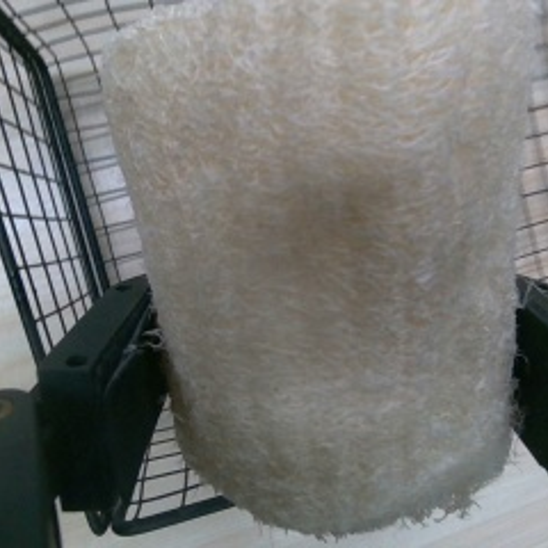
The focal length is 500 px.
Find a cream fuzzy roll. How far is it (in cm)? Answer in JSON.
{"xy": [316, 117], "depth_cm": 4.5}
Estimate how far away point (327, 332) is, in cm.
5.3
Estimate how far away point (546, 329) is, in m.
0.07
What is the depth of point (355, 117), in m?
0.04
